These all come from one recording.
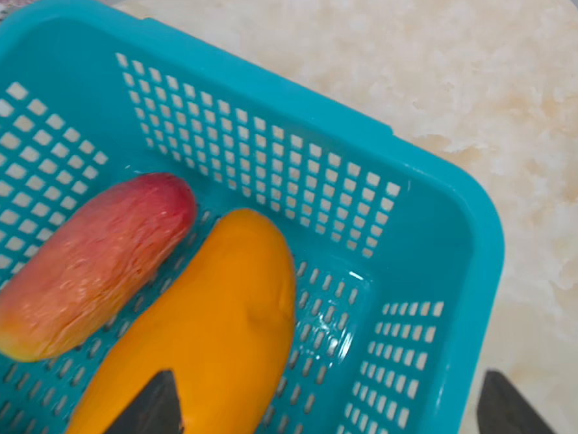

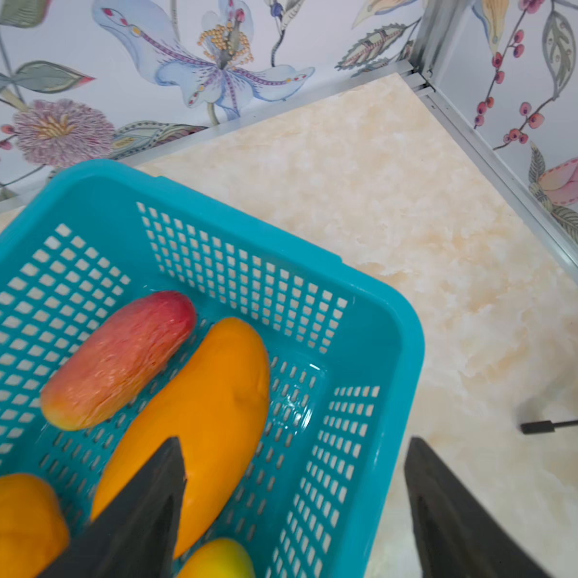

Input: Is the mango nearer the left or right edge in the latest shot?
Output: Left
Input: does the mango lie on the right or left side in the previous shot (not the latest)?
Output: Left
